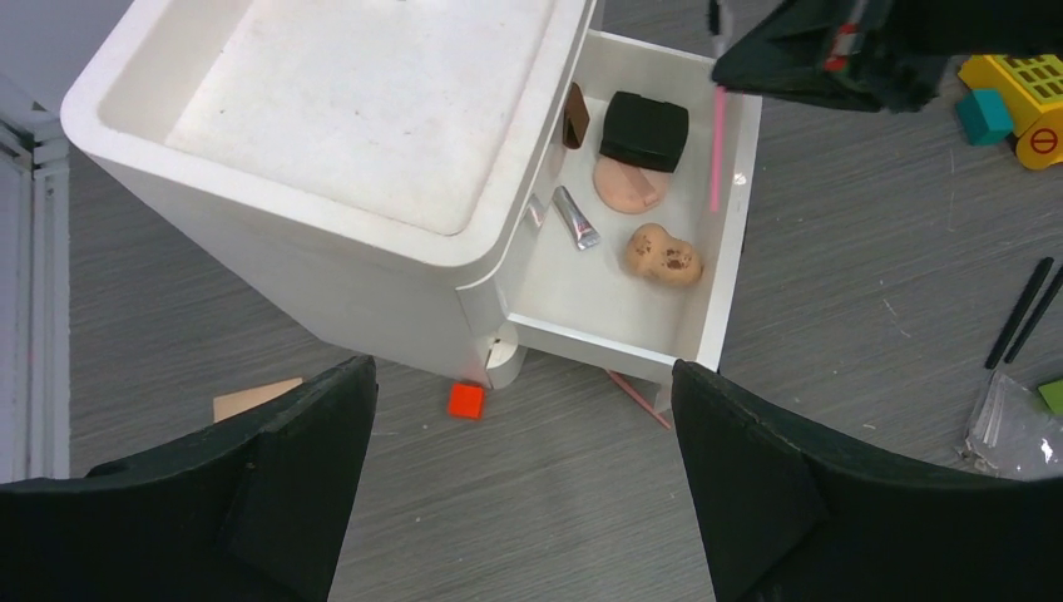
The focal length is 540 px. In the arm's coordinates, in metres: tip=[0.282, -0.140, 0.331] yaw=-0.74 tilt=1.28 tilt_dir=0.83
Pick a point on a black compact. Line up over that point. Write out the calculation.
Black compact: at (647, 124)
Spot straight below the gripper: (527, 480)
Error right in the picture ≈ 0.093 m
Error up in the picture ≈ 0.256 m
Picture right, in the arm's axes = (cos(yaw), sin(yaw)) = (cos(-0.74), sin(-0.74)) = (0.738, -0.674)
Picture up, in the arm's axes = (-sin(yaw), cos(yaw)) = (0.674, 0.738)
Move = error right × picture right + error up × picture up = 0.093 × (0.738, -0.674) + 0.256 × (0.674, 0.738) = (0.241, 0.126) m
Target = tip + move = (0.282, -0.140) + (0.241, 0.126) = (0.523, -0.014) m
Distance to move = √(0.241² + 0.126²) = 0.272 m
Already lined up (within 0.02 m)? 0.272 ≥ 0.02, so no
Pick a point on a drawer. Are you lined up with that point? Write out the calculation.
Drawer: at (603, 319)
Spot straight below the gripper: (527, 480)
Error right in the picture ≈ 0.055 m
Error up in the picture ≈ 0.106 m
Picture right, in the arm's axes = (cos(yaw), sin(yaw)) = (cos(-0.74), sin(-0.74)) = (0.738, -0.674)
Picture up, in the arm's axes = (-sin(yaw), cos(yaw)) = (0.674, 0.738)
Move = error right × picture right + error up × picture up = 0.055 × (0.738, -0.674) + 0.106 × (0.674, 0.738) = (0.112, 0.041) m
Target = tip + move = (0.282, -0.140) + (0.112, 0.041) = (0.394, -0.099) m
Distance to move = √(0.112² + 0.041²) = 0.119 m
Lined up (within 0.02 m)? 0.119 ≥ 0.02, so no
